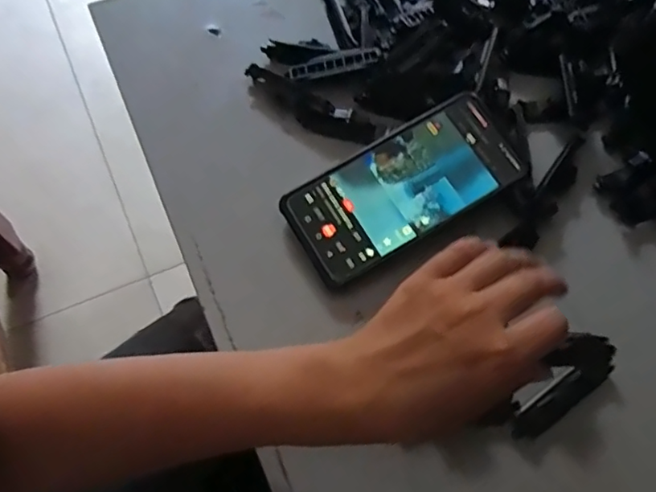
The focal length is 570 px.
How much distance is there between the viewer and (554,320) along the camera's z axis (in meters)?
0.282

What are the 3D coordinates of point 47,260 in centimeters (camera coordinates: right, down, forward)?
(-54.3, 2.7, 109.8)

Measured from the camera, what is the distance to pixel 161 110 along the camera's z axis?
0.453m

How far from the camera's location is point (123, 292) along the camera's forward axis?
1.000 metres

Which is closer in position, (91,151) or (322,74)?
(322,74)

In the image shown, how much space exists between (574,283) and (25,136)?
4.229 feet

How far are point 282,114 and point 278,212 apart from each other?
89mm

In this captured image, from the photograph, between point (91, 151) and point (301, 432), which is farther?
point (91, 151)

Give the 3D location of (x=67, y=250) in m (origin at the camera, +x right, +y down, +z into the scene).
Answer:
(-0.516, 0.009, 1.128)

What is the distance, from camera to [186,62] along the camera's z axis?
1.566 ft

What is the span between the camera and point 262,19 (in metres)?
0.506

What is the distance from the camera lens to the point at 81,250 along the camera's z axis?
1.133 m

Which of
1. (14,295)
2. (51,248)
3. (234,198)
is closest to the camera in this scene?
(234,198)

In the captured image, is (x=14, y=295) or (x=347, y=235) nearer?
(x=347, y=235)

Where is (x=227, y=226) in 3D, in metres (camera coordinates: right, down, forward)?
(-0.074, -0.014, 0.417)

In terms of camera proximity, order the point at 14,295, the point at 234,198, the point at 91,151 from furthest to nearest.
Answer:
the point at 91,151 → the point at 14,295 → the point at 234,198

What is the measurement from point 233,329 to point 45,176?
1.072 m

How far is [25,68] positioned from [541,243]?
139.9cm

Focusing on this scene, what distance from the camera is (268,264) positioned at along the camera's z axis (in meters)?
0.404

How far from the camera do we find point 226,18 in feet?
1.657

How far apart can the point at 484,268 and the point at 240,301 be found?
0.564 feet

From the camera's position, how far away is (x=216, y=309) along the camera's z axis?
38.7 cm

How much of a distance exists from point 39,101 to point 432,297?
136.1 cm
